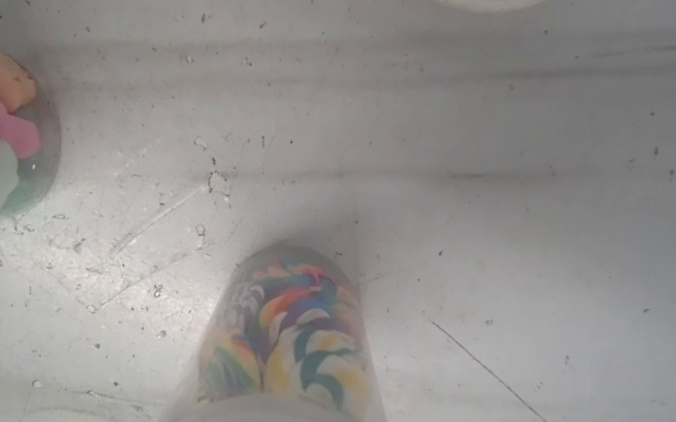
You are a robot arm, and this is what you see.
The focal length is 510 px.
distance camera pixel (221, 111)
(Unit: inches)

7.2 inches

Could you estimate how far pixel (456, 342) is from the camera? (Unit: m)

0.202 metres

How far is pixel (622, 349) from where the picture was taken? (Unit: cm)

20.5 centimetres

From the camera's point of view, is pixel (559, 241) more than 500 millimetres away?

no

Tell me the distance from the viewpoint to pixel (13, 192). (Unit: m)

0.161 metres

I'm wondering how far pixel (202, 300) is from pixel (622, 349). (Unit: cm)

16.1 centimetres

